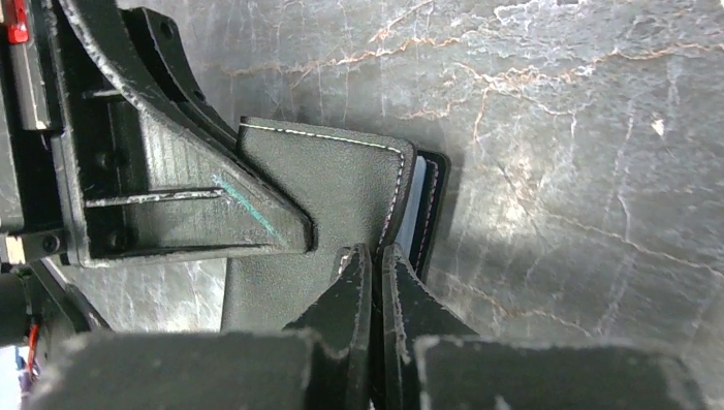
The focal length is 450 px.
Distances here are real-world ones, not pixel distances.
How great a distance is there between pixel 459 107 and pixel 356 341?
102 mm

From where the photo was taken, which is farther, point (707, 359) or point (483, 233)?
point (483, 233)

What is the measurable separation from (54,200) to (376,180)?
119 mm

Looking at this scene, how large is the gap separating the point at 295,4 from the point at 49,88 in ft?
0.333

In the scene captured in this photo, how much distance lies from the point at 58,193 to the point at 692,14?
0.210 metres

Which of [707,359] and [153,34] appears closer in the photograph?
[707,359]

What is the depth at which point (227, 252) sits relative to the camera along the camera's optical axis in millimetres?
165

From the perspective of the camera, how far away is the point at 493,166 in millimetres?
143

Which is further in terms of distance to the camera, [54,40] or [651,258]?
[54,40]

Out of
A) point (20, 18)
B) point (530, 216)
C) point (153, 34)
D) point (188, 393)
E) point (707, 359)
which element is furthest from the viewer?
point (153, 34)

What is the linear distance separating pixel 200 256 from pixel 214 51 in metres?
0.126

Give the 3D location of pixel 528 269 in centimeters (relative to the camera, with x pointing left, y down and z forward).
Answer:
(-5.2, 2.0, 13.7)

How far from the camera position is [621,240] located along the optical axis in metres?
0.120

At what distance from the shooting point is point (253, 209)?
0.532 feet

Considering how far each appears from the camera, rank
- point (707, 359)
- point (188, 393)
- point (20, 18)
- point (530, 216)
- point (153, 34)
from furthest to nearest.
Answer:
point (153, 34) > point (20, 18) > point (530, 216) > point (707, 359) > point (188, 393)

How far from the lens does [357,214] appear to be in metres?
0.153

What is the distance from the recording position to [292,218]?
160 millimetres

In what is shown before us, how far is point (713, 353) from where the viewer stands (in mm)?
108

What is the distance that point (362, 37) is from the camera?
17.6 centimetres

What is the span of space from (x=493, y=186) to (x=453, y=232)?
0.070ft

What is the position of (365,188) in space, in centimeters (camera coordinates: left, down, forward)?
(-0.1, -0.6, 15.0)

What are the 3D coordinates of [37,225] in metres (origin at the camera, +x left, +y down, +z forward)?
(0.114, 0.007, 0.162)

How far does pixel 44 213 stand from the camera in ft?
0.541
